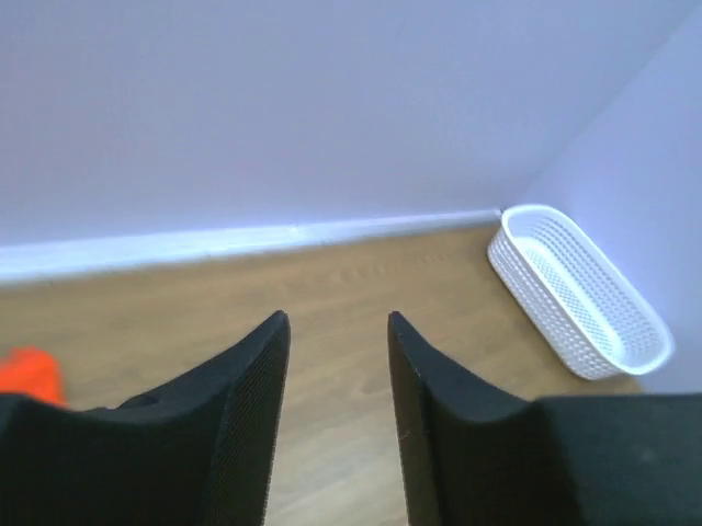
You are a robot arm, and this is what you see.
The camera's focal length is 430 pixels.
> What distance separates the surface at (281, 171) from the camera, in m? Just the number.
0.569
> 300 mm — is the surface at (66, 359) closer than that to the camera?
nope
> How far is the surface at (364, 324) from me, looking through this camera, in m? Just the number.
0.642
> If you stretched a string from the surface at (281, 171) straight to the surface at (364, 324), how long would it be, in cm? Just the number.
25.1
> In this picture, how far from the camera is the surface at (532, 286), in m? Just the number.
0.745
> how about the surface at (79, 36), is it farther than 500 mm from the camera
nope
